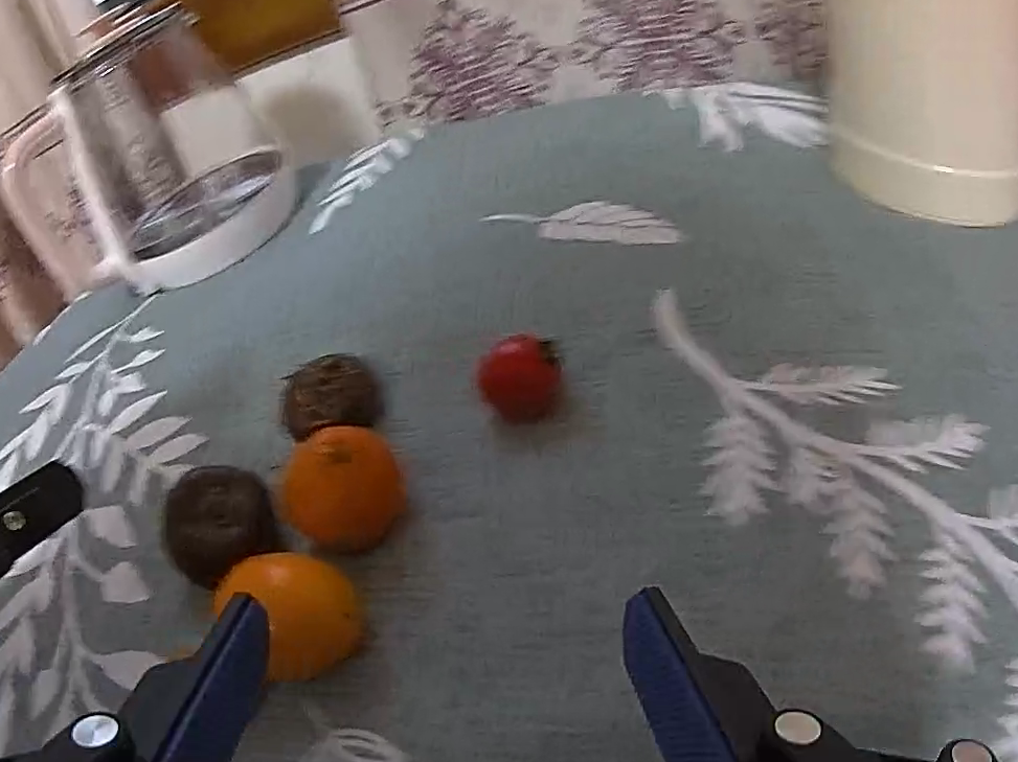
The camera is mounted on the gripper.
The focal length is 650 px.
(1) Viewed in portrait after a clockwise quarter-turn, does the cream flask lie toward the top or bottom?
(A) top
(B) bottom
Solution: B
(2) If the items were listed from top to bottom as they appear in the image, would the cream flask come after the small red tomato at pixel x=521, y=374?
(A) no
(B) yes
Solution: A
(3) The arm must reach the cream flask, starting from the small red tomato at pixel x=521, y=374; which direction across the image is that, right or left?
(A) left
(B) right
Solution: B
(4) Turn the image a quarter turn counterclockwise. Which of the cream flask or the small red tomato at pixel x=521, y=374 would then be further left?
(A) the small red tomato
(B) the cream flask
Solution: B
